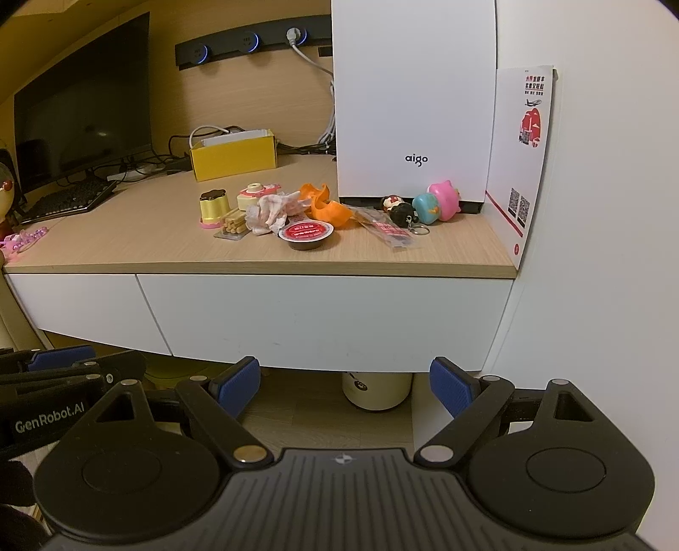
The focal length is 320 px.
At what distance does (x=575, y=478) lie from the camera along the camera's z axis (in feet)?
0.127

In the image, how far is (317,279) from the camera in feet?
1.115

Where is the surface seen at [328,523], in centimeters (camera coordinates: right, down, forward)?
(-0.3, 3.6, 3.7)

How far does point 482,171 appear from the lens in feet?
1.284

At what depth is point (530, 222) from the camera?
27.0 centimetres

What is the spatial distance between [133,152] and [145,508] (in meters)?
0.956

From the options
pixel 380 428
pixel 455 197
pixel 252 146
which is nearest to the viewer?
pixel 455 197

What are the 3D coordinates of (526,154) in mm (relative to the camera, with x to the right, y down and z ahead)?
(183, -132, 265)

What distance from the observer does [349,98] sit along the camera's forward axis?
35.0cm

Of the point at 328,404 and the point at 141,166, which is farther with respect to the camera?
the point at 328,404

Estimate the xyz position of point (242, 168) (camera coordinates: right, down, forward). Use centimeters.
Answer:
(-23.6, -26.0, 65.3)

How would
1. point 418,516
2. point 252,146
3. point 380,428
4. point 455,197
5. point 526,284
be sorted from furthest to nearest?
point 380,428, point 252,146, point 455,197, point 526,284, point 418,516

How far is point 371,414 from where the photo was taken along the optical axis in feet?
3.416

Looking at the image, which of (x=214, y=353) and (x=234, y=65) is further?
(x=234, y=65)

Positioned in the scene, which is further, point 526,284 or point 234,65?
point 234,65

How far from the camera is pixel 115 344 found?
1.482 feet

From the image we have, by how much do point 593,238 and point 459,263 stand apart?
0.153 meters

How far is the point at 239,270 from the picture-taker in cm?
34.2

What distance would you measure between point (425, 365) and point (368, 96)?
36.0 cm

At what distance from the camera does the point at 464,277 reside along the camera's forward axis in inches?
12.85

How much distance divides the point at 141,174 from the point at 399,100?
0.803 metres

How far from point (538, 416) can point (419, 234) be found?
325 mm

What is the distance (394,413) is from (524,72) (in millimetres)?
1057
